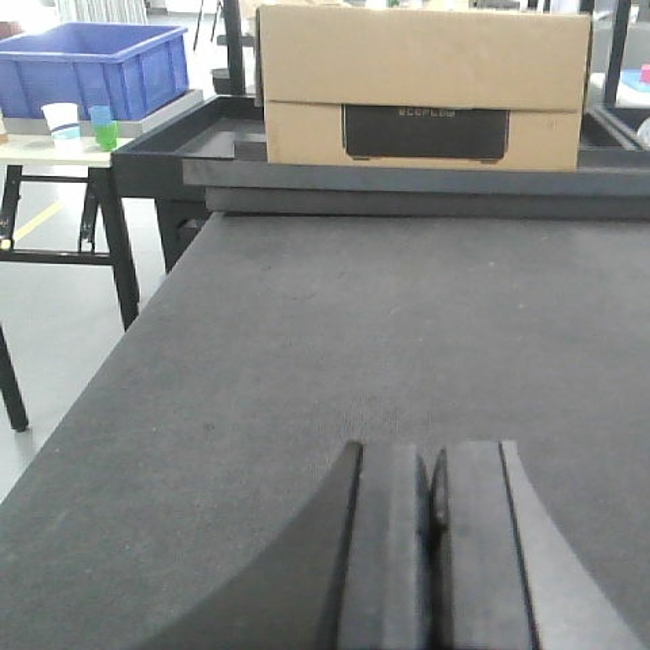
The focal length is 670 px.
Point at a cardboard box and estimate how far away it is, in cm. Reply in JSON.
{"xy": [393, 87], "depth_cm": 96.4}
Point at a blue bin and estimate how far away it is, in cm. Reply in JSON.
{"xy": [88, 64], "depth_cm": 149.4}
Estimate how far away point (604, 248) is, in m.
0.927
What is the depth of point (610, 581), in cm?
43.4
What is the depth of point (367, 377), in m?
0.639
